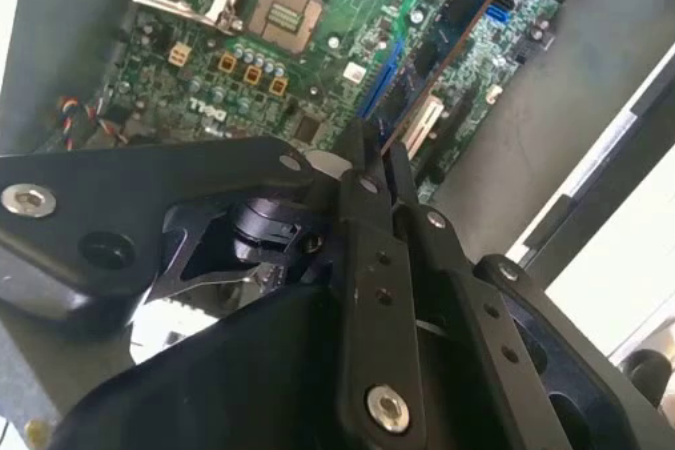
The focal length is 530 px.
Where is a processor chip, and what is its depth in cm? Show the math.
Pixel: (288, 13)
Edges: (257, 3), (313, 28)
Size in the image = √((313 − 257)² + (28 − 3)²) = 61 px
Actual size ≈ 3.9 cm
Depth = focal length × actual size / size in the image = 530 × 3.9 / 61 = 33.9 cm
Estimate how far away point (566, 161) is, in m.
0.282
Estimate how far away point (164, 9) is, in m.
0.318
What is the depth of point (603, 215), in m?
0.236
